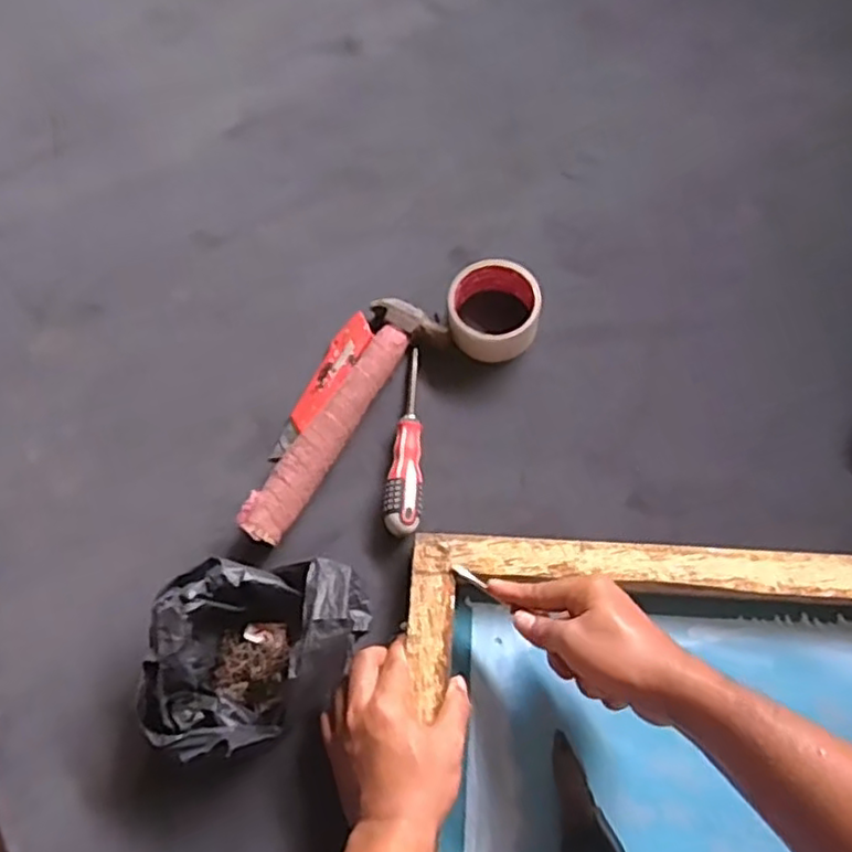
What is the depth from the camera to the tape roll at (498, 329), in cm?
70.2
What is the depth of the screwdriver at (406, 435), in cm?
67.7
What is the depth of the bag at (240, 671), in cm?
57.1
